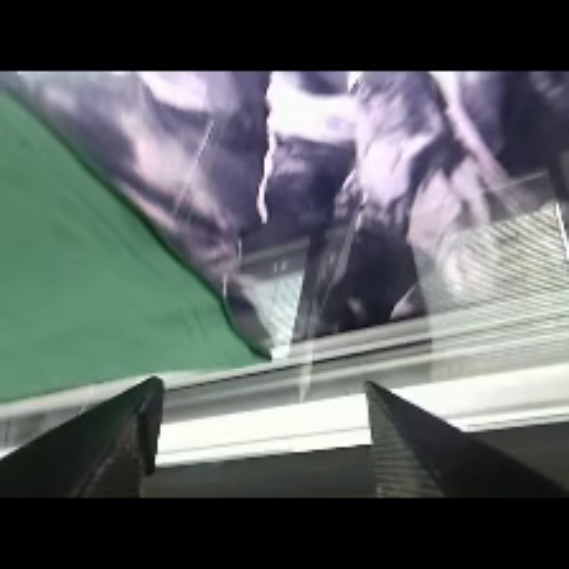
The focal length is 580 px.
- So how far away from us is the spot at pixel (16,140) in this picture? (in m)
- 0.227 meters.
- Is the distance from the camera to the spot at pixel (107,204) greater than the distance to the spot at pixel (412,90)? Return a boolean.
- True
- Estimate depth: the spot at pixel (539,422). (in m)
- 0.291 meters.
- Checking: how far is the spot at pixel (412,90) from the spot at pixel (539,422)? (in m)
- 0.186 meters.
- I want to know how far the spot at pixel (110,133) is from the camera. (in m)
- 0.219 meters.
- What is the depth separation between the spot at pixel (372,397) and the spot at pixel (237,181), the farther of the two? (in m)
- 0.070 meters.
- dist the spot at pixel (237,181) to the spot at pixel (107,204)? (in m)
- 0.058 meters.
